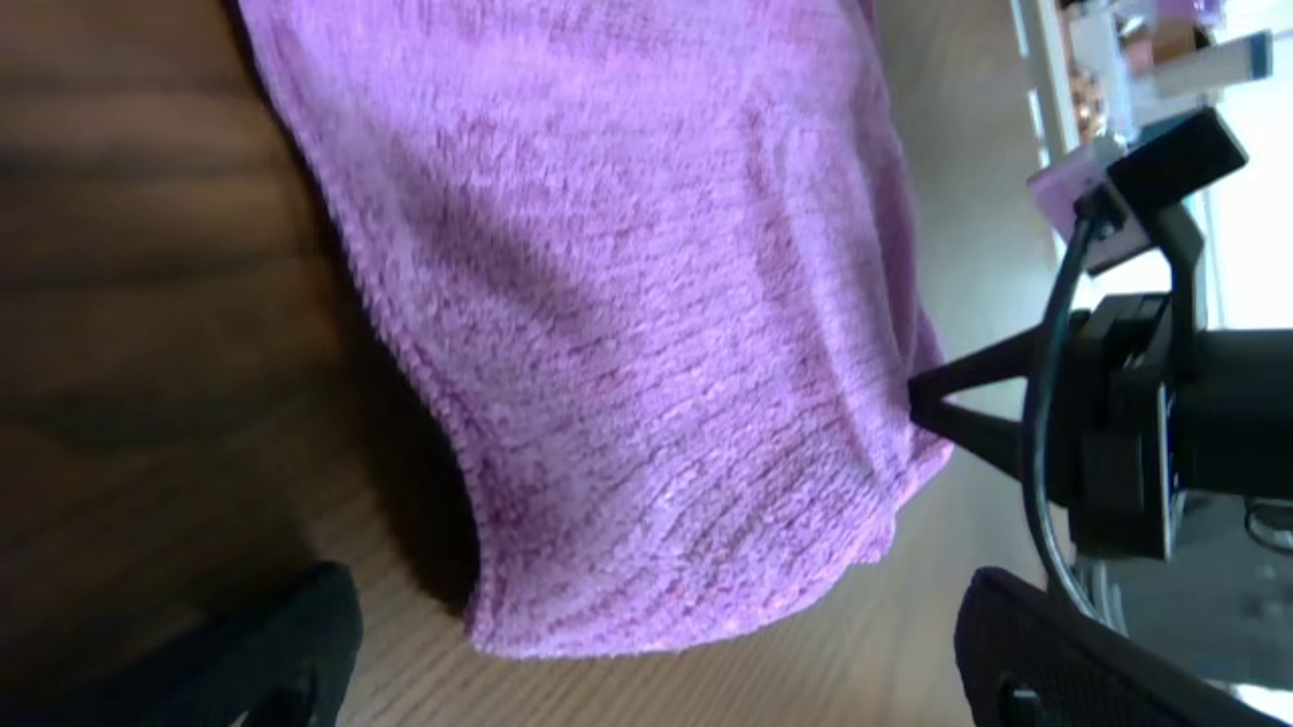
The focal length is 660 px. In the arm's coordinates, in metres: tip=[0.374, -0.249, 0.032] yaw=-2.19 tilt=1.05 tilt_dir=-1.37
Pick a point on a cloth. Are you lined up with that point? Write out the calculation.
Cloth: at (609, 168)
Where the gripper would land if lowered straight down: (522, 583)
Error right in the image ≈ 0.025 m
Error up in the image ≈ 0.091 m
Image right, in the arm's axes = (cos(yaw), sin(yaw)) = (cos(-2.19), sin(-2.19)) = (-0.580, -0.814)
Image up, in the arm's axes = (-sin(yaw), cos(yaw)) = (0.814, -0.580)
Move = error right * image right + error up * image up = 0.025 * (-0.580, -0.814) + 0.091 * (0.814, -0.580) = (0.060, -0.073) m
New position = tip + move = (0.374, -0.249) + (0.060, -0.073) = (0.434, -0.322) m
Length of the move = sqrt(0.060^2 + (-0.073)^2) = 0.094 m
Lined up (within 0.02 m)? 0.094 >= 0.02, so no
